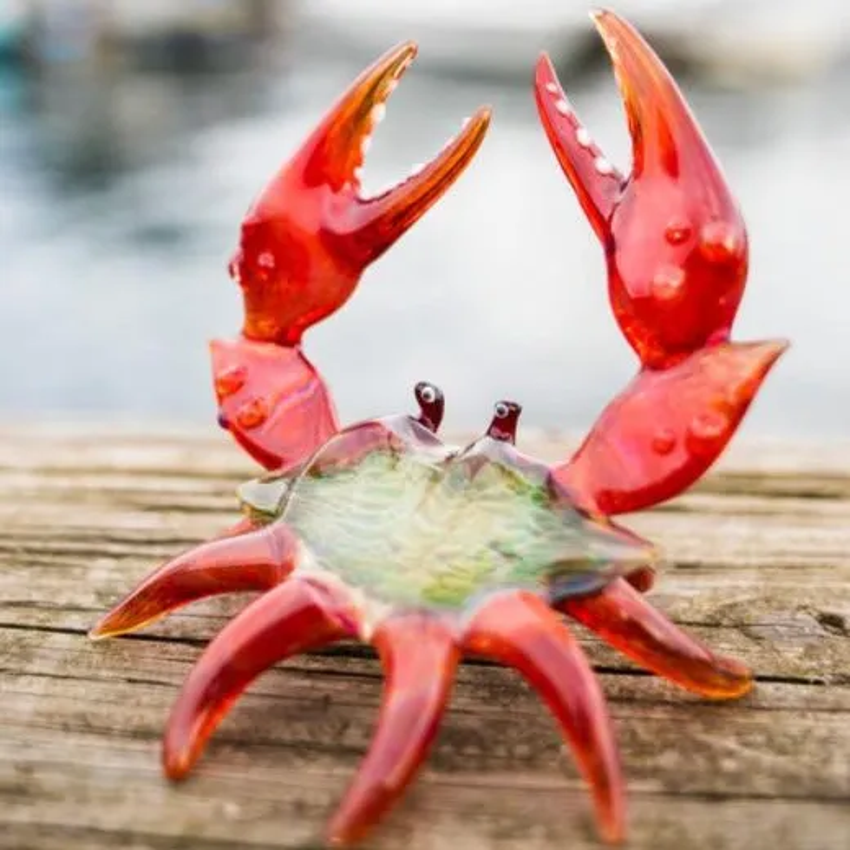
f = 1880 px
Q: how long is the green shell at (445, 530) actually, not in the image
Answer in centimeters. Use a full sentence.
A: At its longest, the green shell at (445, 530) measures roughly 6.2cm.
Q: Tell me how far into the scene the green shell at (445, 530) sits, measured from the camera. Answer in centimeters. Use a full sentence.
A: From where the picture was taken, the green shell at (445, 530) is about 28.7cm away.
